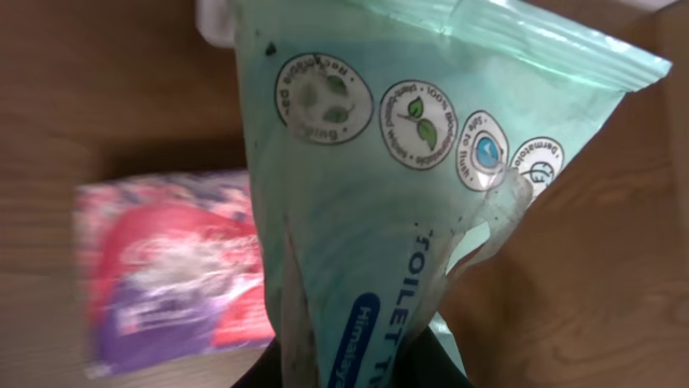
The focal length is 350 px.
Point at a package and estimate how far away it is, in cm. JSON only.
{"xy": [170, 265], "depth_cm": 22.0}
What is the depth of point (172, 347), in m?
0.221
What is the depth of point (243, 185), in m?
0.241
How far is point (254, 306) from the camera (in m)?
0.232
